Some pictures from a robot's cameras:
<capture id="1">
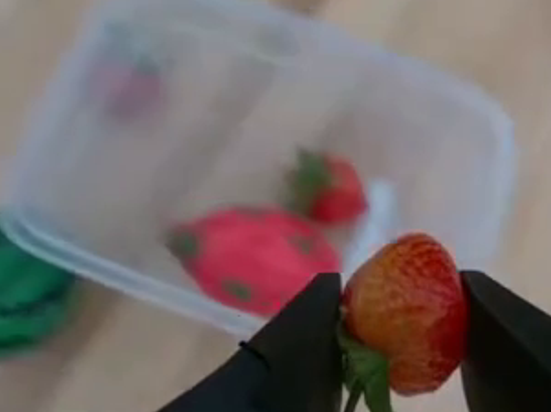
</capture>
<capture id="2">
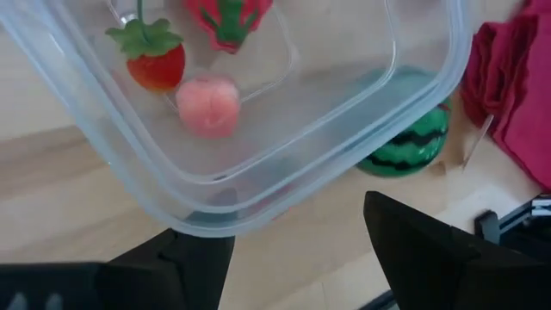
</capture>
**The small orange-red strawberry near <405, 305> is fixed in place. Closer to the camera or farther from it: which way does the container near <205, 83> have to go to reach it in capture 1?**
closer

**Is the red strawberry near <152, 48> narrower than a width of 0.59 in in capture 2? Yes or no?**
no

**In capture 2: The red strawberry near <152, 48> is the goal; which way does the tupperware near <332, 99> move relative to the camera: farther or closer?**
closer

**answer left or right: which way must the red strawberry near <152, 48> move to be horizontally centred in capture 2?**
right

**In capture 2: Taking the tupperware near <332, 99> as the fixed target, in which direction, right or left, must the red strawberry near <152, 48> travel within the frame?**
right

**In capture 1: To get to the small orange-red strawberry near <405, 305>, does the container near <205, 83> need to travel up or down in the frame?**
down

